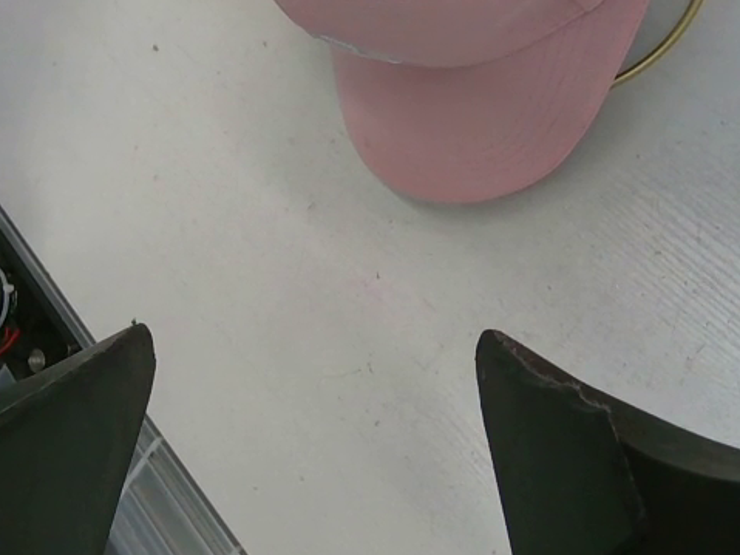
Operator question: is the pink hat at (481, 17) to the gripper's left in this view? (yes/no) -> no
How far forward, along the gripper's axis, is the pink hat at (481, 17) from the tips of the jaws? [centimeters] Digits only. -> 10.0
